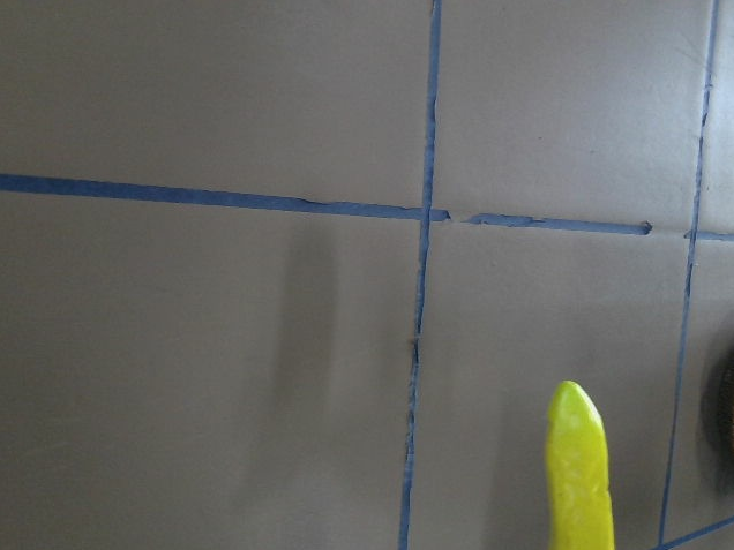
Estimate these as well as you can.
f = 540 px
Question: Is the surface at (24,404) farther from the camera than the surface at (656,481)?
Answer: no

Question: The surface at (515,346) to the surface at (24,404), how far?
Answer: 402 mm

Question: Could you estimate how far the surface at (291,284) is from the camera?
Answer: 402 mm

